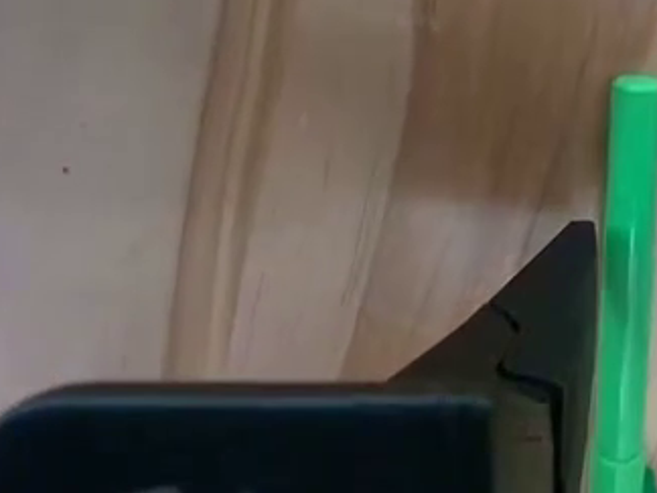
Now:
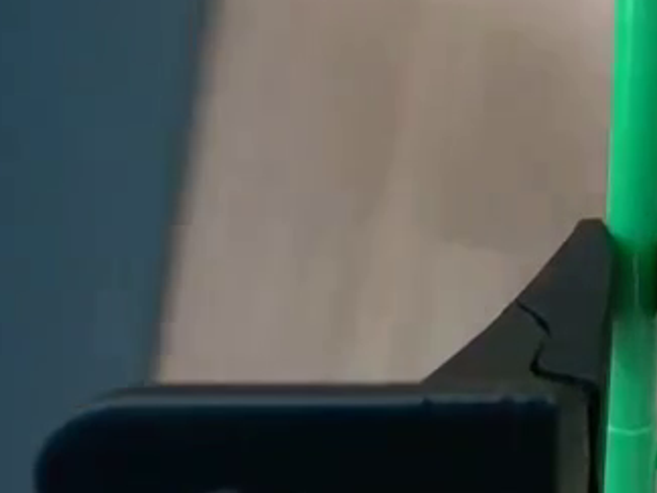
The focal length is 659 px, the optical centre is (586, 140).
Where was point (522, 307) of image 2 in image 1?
on the gripper
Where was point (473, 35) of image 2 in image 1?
out of view
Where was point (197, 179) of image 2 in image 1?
out of view
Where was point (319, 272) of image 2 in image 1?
out of view
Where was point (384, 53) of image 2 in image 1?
out of view
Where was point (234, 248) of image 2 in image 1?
out of view
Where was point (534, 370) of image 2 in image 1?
on the gripper
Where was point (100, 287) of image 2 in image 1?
out of view
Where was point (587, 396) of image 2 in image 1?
on the gripper
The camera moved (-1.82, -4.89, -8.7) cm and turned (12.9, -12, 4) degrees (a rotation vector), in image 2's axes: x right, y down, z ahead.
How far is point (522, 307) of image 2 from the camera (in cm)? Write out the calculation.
Match in image 1: it moves with the camera, so can't triangulate
Estimated depth: about 7.5 cm
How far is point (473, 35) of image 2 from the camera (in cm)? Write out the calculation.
Match in image 1: out of view, so can't triangulate
Estimated depth: about 19.2 cm
